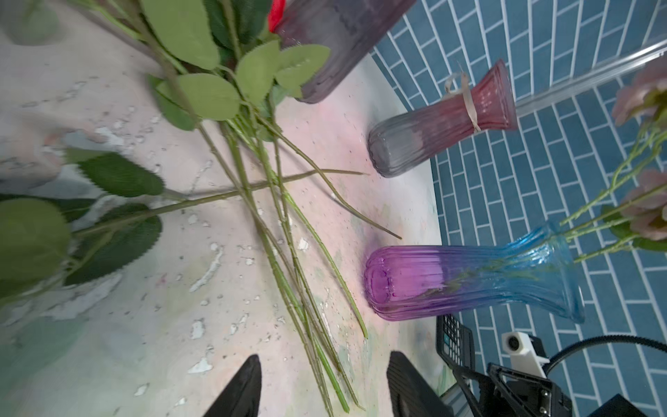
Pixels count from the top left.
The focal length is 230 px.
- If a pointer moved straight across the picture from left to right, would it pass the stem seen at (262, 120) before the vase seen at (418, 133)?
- yes
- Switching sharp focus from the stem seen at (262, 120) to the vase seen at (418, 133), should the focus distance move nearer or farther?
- farther
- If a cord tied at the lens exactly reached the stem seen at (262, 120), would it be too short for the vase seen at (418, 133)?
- yes
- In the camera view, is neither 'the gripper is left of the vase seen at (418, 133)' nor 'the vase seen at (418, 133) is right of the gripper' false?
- yes
